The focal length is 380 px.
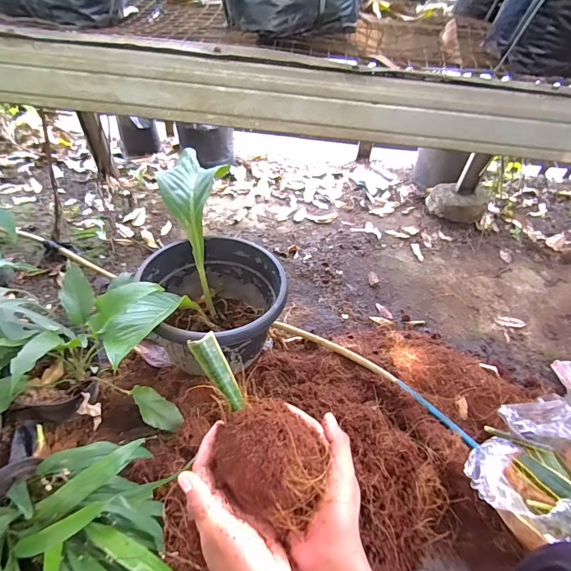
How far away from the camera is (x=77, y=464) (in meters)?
0.589

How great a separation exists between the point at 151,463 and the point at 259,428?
21.25 inches

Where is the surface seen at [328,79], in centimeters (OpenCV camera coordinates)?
(5.2, -24.8, 46.6)

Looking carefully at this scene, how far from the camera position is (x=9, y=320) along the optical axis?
64.5 centimetres

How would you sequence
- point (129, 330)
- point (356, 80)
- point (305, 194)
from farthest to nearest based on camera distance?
point (305, 194) → point (129, 330) → point (356, 80)

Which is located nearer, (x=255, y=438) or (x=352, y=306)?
(x=255, y=438)

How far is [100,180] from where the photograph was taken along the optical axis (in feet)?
5.022

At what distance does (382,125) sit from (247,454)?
0.417 metres

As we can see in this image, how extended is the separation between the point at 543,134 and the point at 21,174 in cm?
183.3

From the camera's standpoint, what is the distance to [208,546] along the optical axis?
0.959 feet

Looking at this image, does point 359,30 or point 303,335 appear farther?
point 303,335

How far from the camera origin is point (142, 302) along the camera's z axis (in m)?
0.779

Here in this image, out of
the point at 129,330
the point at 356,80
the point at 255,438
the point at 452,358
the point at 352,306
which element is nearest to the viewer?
the point at 255,438

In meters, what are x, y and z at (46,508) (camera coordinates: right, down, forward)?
(-0.336, 0.316, 0.528)

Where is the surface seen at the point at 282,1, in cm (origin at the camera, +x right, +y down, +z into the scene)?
(-0.4, -35.8, 49.2)

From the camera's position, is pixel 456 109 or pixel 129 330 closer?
pixel 456 109

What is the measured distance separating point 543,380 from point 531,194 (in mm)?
1115

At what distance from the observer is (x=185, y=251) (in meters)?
0.963

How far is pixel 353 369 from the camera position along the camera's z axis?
37.57 inches

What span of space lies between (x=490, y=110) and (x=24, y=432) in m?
0.981

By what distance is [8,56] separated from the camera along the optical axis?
46.8 centimetres

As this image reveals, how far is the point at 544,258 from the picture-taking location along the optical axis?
143.6 cm

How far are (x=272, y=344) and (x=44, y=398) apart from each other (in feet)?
1.732
